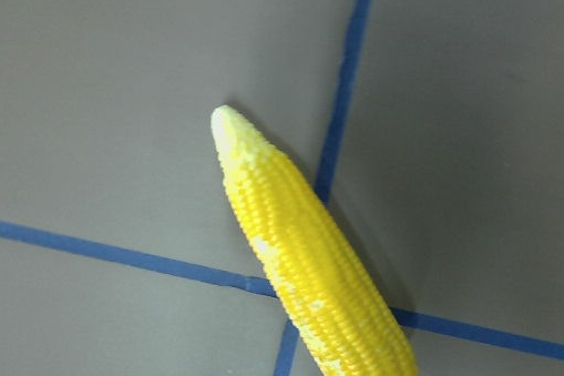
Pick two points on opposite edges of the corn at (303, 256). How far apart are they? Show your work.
True size ≈ 4.6 cm
Edge pixels: (268, 278), (342, 234)
Apparent size = √((342 - 268)² + (278 - 234)²) = 86 px
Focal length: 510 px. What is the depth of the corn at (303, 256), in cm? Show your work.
Depth = focal length × true size / apparent size = 510 × 4.6 / 86 = 27.3 cm
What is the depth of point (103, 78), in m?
0.295
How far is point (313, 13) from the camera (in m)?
0.291
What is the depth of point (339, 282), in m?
0.268
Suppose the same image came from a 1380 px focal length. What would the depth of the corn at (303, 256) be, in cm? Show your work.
Depth = focal length × true size / apparent size = 1380 × 4.6 / 86 = 73.8 cm
